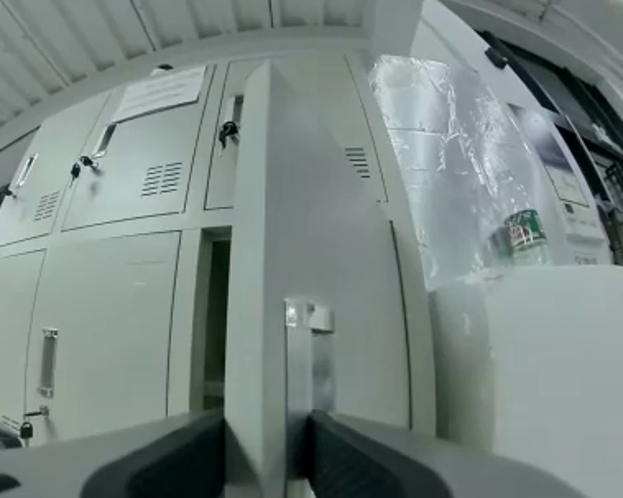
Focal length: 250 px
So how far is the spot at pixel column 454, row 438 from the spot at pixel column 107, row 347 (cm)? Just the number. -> 46
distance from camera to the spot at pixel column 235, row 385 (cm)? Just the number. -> 8
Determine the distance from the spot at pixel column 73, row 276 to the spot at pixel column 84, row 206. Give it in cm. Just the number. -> 14
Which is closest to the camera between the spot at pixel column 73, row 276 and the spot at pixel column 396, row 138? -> spot at pixel column 73, row 276
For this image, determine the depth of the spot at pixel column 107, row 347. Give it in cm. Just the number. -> 25
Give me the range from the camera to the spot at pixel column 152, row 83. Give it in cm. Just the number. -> 49
